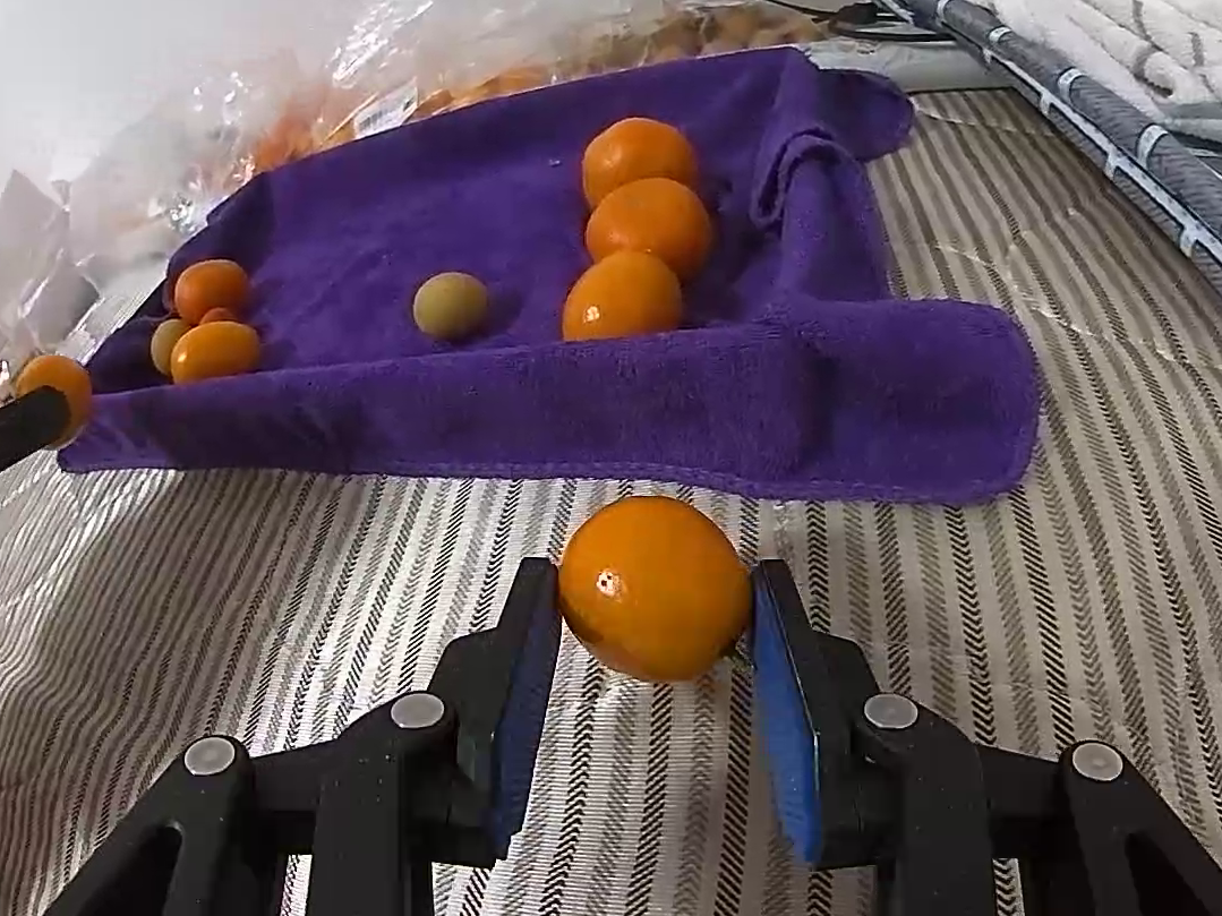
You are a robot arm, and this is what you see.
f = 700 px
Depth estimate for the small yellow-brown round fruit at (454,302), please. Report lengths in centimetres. The camera is 22.2 centimetres from the small yellow-brown round fruit at (454,302).
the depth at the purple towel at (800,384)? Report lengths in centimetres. I'd estimate 14.7 centimetres.
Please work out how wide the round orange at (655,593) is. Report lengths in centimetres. About 3.2 centimetres, judging by the image.
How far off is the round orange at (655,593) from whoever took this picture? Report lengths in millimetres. Somewhere near 105 millimetres.
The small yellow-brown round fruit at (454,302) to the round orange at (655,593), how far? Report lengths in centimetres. I get 14.8 centimetres.
